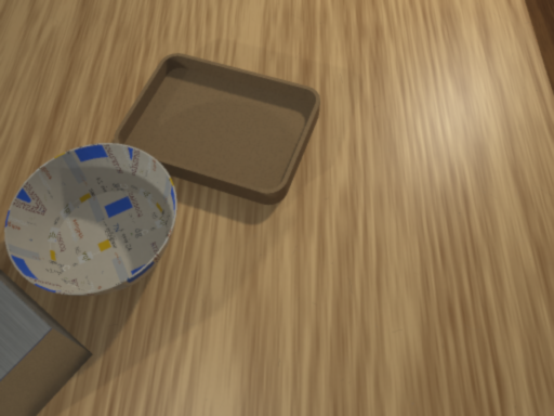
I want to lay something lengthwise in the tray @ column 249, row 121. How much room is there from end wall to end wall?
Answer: 15.0 cm
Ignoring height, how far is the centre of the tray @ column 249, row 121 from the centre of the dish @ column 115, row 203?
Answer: 13.6 cm
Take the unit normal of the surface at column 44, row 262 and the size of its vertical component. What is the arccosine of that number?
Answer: 67 deg
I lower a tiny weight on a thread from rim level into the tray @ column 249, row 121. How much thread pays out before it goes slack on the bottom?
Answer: 1.6 cm
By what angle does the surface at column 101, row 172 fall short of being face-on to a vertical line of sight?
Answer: 68 deg
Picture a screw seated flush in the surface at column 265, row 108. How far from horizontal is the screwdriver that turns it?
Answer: 90 deg
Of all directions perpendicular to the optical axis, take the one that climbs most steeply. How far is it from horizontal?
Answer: 29 deg
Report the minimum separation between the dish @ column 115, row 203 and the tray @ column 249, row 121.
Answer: 1.7 cm
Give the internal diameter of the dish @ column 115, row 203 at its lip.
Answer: 12.2 cm
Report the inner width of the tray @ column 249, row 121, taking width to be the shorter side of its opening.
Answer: 11.1 cm
